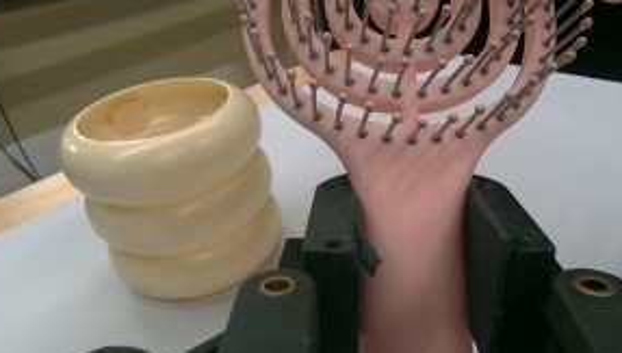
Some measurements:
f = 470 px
The depth of point [369, 150] is 8.3 cm.
The estimated depth of point [334, 299] from the camera is 7.5 cm.
Between the handle at pixel [410, 273] and point [98, 302], the one that lies farther from the camera is point [98, 302].
The direct distance between point [263, 165] and the handle at pixel [410, 273] works out to 19.3 cm.
